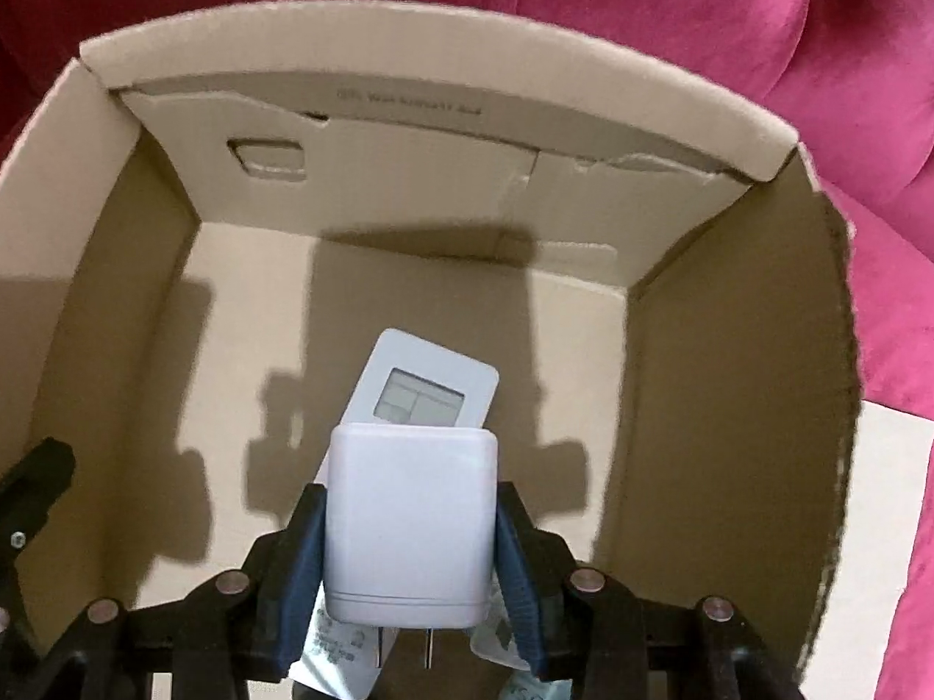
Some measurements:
Operator: Which statement about distance from the camera is false: the white plug charger is nearer or the white remote control is nearer?
Robot: The white remote control is nearer.
Operator: Looking from the bottom of the picture upward, is the white remote control seen later than the white plug charger?
Robot: Yes.
Operator: In a camera coordinate system whose z axis points into the scene, would the white remote control sit at a lower z than the white plug charger?
Robot: No.
